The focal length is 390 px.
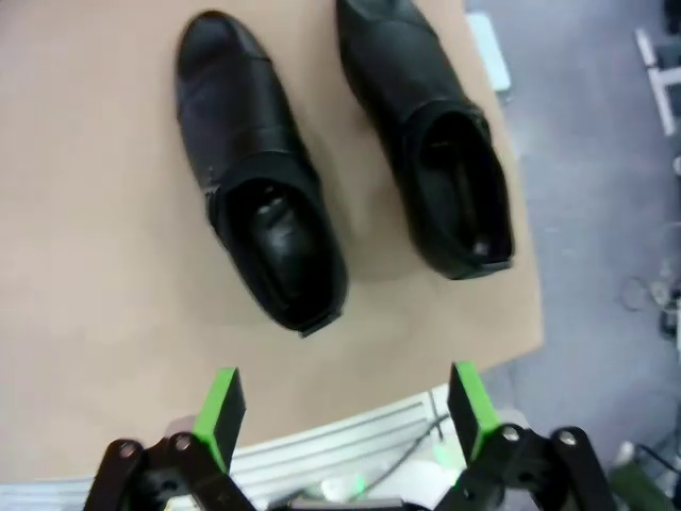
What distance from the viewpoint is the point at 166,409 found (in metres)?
0.351

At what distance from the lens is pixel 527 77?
119.8cm

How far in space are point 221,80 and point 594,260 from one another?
5.182 feet

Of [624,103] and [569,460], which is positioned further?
[624,103]

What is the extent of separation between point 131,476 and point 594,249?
1674mm

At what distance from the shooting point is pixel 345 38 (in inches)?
10.91

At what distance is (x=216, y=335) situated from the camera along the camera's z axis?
1.117ft

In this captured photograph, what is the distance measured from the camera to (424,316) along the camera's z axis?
0.356 metres

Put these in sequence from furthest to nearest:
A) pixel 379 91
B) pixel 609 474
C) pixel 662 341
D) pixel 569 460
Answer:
pixel 609 474, pixel 662 341, pixel 379 91, pixel 569 460

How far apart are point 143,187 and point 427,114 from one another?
9.64 inches

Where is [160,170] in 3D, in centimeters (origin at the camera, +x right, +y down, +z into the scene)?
(-15.8, -8.1, 30.6)

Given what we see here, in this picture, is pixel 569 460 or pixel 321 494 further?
pixel 321 494

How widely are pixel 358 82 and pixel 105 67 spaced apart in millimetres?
236

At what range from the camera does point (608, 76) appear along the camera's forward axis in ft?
3.988

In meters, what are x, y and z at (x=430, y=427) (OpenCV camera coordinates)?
(0.134, 0.245, 0.533)

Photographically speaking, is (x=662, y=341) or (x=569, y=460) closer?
(x=569, y=460)

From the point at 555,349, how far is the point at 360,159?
57.89 inches

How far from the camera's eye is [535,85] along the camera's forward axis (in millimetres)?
1207

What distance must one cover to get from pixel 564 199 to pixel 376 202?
4.208 feet

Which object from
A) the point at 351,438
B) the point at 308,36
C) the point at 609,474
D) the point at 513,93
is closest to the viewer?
the point at 308,36

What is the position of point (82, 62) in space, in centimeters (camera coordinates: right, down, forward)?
(-24.8, -19.3, 27.5)

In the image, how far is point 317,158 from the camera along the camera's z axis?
318mm

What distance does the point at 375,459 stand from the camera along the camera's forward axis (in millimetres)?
536
